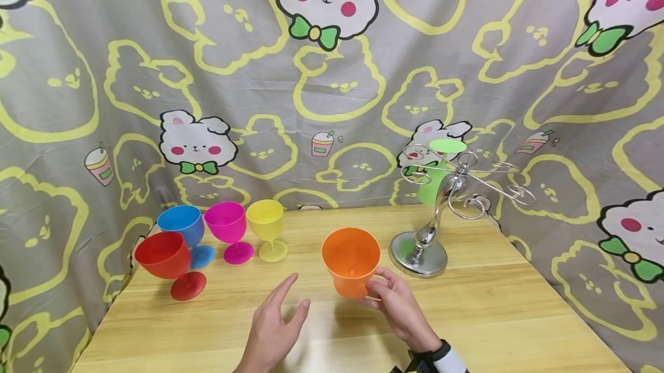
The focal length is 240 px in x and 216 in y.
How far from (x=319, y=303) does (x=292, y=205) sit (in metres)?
0.327

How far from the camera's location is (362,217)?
2.506 ft

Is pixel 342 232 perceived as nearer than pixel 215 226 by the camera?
Yes

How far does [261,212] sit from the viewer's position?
0.543 meters

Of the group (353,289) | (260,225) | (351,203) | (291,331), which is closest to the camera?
(291,331)

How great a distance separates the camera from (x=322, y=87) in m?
0.544

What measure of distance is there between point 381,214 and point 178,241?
1.821ft

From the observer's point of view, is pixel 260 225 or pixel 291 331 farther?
pixel 260 225

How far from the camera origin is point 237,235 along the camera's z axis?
0.591 m

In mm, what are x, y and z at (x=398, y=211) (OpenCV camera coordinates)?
(233, 92, 788)

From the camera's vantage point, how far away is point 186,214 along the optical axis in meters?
0.535

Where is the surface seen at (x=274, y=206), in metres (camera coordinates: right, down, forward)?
(-0.115, 0.050, 0.549)

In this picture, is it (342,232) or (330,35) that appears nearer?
(342,232)

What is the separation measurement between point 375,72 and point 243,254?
1.895ft

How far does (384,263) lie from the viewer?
62.9cm

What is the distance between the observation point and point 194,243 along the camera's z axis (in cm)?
54.8

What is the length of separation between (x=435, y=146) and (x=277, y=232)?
0.426 m

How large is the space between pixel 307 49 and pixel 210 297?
2.018 ft

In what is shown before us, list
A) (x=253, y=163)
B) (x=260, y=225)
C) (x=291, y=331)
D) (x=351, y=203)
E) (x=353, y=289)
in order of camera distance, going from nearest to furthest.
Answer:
(x=291, y=331), (x=353, y=289), (x=260, y=225), (x=253, y=163), (x=351, y=203)

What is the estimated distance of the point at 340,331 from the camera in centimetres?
48.9

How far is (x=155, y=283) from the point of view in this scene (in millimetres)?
560

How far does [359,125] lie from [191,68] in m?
0.382

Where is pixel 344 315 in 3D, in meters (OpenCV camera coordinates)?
(0.039, 0.304, 0.513)
